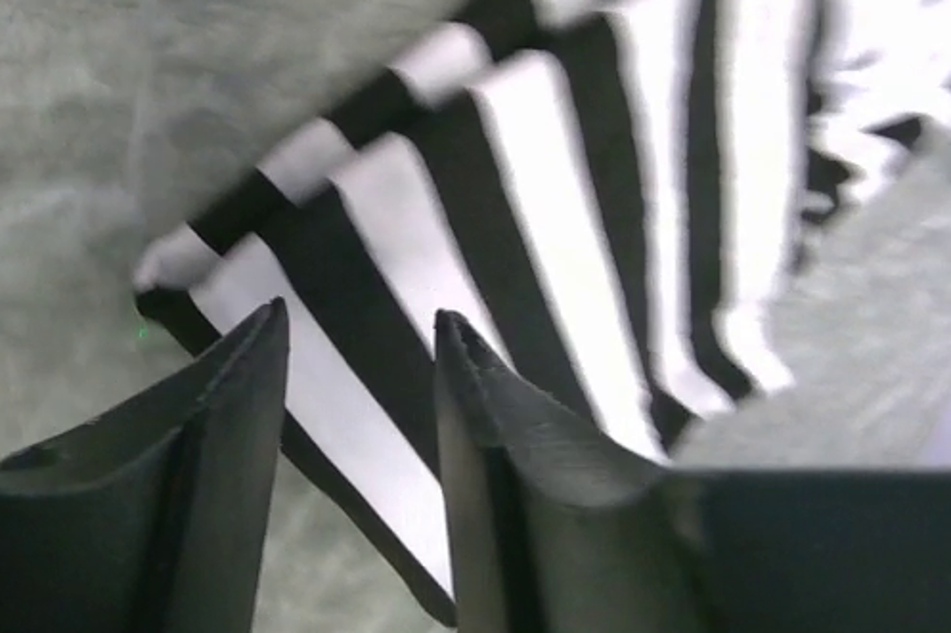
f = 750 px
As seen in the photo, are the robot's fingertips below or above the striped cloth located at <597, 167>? below
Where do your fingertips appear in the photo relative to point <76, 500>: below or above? above
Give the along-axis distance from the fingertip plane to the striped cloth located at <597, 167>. roughly 58 millimeters
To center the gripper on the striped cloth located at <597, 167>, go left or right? right
